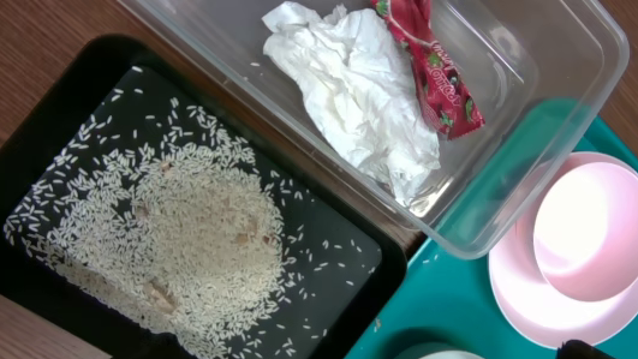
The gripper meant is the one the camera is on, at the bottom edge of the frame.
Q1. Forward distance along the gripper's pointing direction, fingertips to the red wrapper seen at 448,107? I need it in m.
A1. Something like 0.224 m.

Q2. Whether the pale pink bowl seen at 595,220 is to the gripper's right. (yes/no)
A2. Yes

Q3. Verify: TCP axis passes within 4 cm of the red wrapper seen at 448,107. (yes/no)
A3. No

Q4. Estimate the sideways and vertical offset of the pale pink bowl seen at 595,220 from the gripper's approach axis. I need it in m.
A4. Shift 0.218 m to the right and 0.097 m down.

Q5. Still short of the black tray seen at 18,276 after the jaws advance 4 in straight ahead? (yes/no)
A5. Yes

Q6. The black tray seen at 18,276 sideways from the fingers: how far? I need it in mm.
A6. 260 mm to the left, roughly.

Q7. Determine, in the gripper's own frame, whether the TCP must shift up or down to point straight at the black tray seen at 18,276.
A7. To aim directly at the black tray seen at 18,276, the end effector must shift, in its own frame, down.

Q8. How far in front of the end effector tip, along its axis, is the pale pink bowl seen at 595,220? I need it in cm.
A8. That'd be 26.9 cm.

